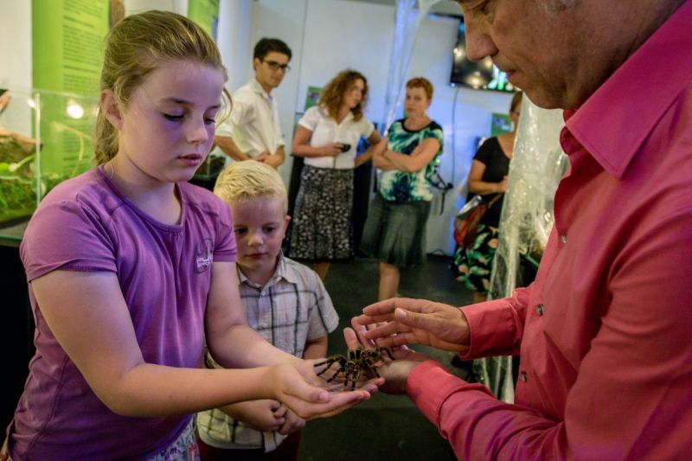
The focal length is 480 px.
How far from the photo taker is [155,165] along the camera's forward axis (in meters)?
1.01

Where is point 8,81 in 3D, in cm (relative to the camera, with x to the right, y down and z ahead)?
(-146, -64, 208)

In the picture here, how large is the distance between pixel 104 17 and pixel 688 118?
2.84 metres

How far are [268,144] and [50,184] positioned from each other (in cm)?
208

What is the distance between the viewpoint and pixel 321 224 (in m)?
4.20

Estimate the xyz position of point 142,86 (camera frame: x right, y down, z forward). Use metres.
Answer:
(-0.41, -0.29, 0.98)

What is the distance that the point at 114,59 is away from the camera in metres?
1.02

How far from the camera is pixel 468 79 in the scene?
21.8 ft

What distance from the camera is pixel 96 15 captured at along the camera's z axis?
2.53 metres

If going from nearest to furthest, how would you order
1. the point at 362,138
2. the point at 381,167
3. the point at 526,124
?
the point at 526,124
the point at 381,167
the point at 362,138

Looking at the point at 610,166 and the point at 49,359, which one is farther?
the point at 49,359

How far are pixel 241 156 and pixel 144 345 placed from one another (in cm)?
283

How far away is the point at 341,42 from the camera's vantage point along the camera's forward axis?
21.7 feet

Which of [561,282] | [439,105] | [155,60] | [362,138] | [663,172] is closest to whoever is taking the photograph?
[663,172]

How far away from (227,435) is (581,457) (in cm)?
117

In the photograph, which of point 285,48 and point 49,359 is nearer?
point 49,359

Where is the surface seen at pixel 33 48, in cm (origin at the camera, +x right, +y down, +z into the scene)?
(-137, -80, 212)

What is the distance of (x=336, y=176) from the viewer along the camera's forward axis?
13.8 feet

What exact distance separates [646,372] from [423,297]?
4.56 metres

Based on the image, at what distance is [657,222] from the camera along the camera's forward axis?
60 centimetres

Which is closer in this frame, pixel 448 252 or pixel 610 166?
pixel 610 166

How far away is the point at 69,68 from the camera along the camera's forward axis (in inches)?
94.2

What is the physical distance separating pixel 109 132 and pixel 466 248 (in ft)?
9.44
